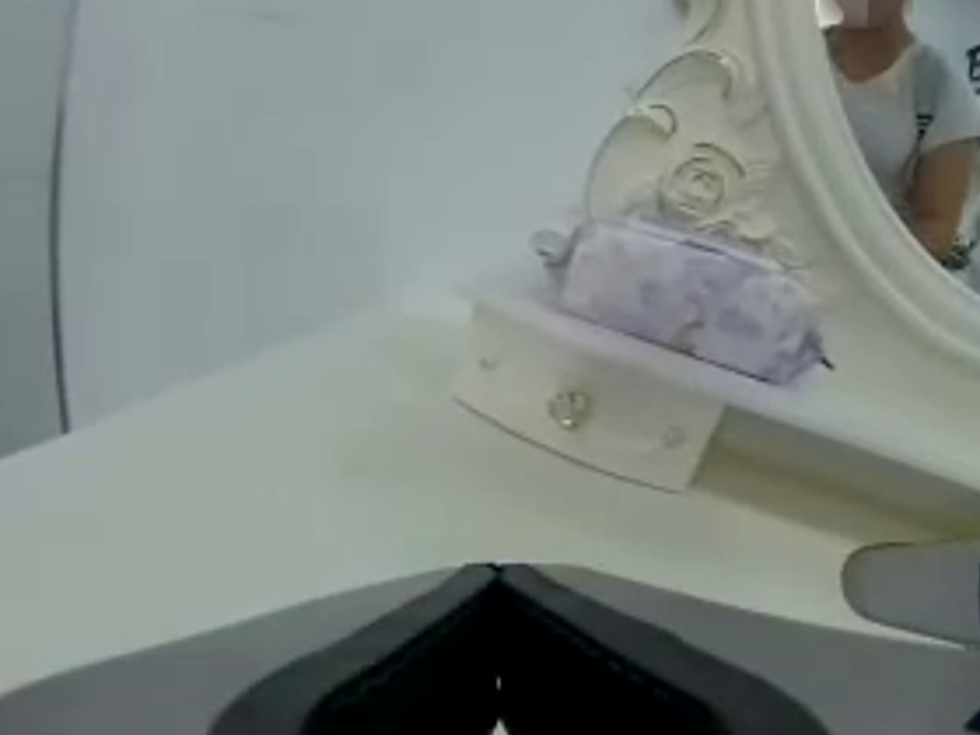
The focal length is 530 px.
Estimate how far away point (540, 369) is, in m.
0.33
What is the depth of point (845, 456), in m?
0.37
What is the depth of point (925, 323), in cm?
32.5
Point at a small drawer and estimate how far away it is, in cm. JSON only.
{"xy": [596, 421], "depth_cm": 31.9}
